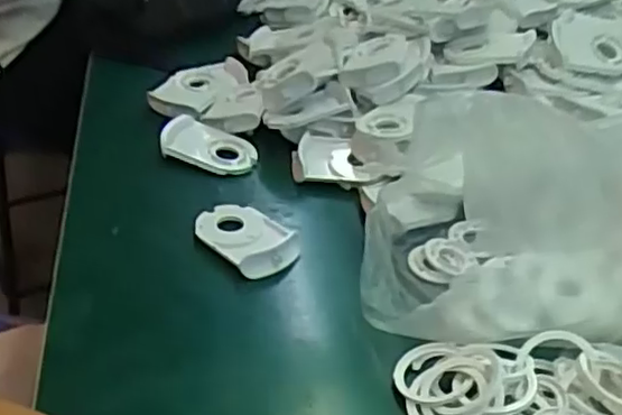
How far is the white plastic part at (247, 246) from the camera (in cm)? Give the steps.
Edges: (198, 216), (293, 264)
Physical span ~ 8.4 cm
Span in pixels = sqrt((293 - 198)**2 + (264 - 216)**2) = 106 px
Focal length ~ 730 px
Depth = focal length * physical span / span in pixels = 730 * 8.4 / 106 = 57.8 cm
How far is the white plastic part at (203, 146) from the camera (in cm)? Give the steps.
Edges: (161, 130), (256, 164)
Physical span ~ 9.1 cm
Span in pixels = sqrt((256 - 161)**2 + (164 - 130)**2) = 101 px
Depth = focal length * physical span / span in pixels = 730 * 9.1 / 101 = 65.8 cm
